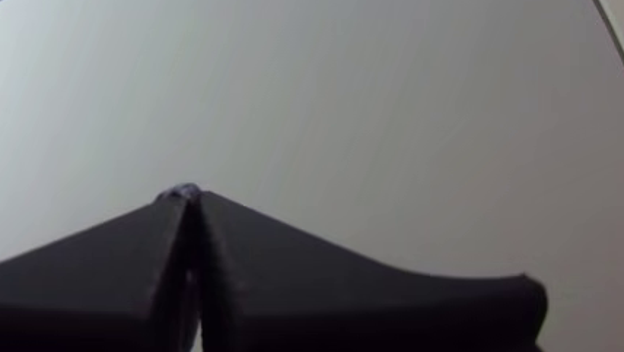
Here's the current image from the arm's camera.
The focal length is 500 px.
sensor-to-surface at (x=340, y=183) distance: 0.767 m
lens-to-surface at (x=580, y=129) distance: 0.747 m
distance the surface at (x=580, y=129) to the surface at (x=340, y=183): 0.414 m
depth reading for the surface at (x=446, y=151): 0.759 m
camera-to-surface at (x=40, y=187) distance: 0.794 m
